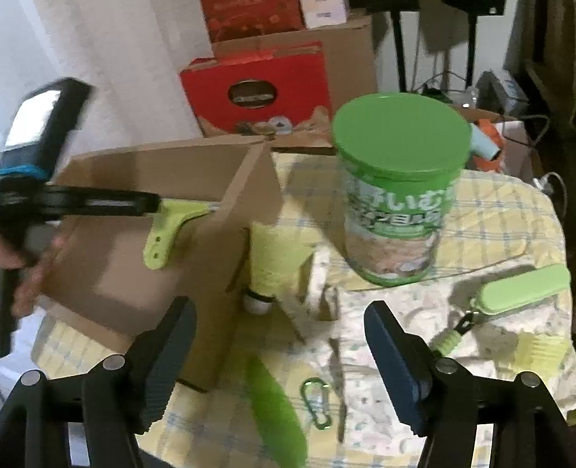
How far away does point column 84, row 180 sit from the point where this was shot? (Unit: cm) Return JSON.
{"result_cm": 43.6}

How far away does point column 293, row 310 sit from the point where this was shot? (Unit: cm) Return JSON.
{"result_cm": 26.9}

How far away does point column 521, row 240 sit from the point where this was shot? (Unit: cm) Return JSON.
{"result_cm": 26.8}

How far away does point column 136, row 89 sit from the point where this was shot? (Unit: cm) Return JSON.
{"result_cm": 45.7}

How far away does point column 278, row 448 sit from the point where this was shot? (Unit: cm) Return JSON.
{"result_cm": 20.1}

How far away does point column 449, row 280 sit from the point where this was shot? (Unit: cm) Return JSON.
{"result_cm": 26.1}

